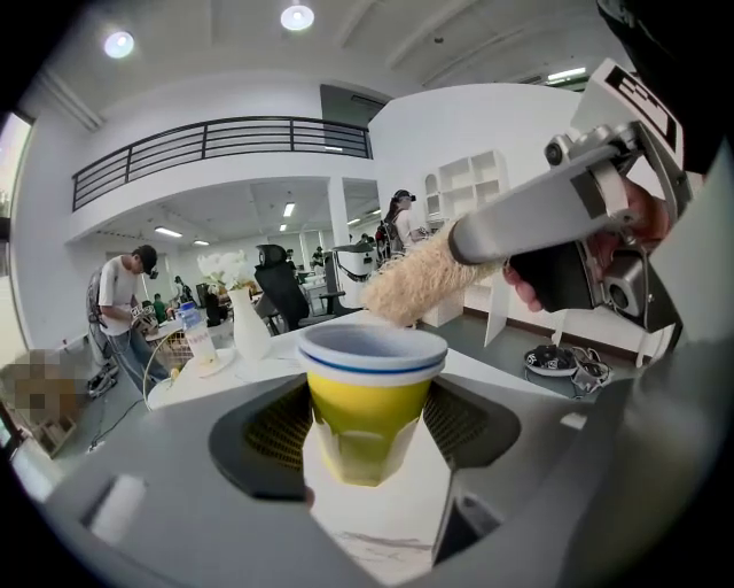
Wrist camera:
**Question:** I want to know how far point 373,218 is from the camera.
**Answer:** 188.5 in

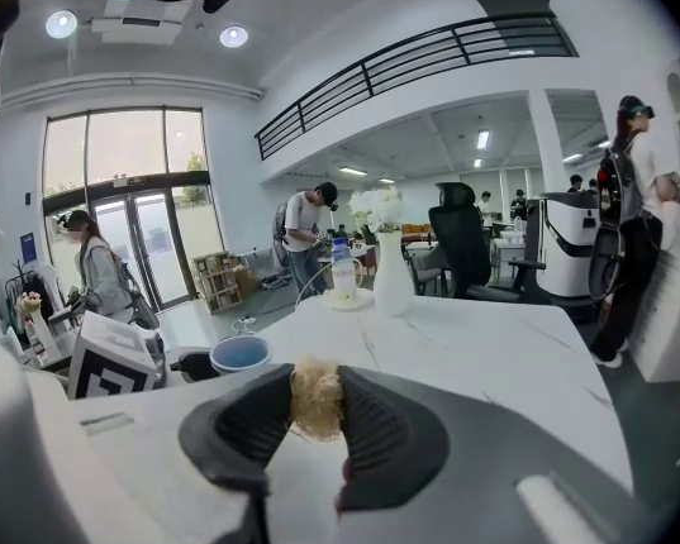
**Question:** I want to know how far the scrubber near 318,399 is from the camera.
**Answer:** 3.6 in

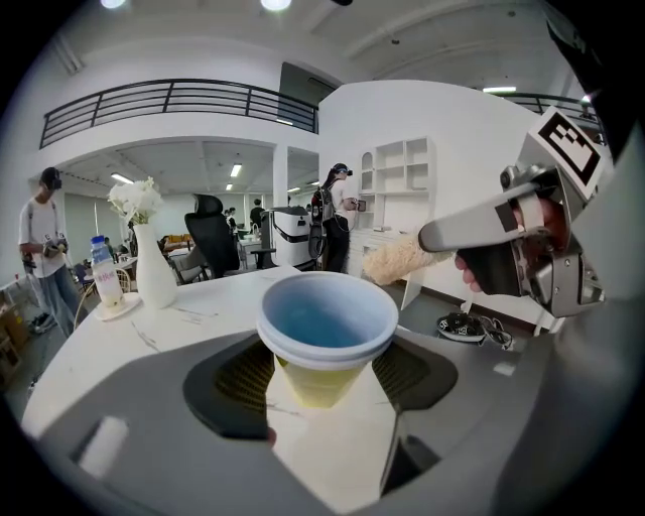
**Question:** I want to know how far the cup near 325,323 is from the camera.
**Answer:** 3.9 in

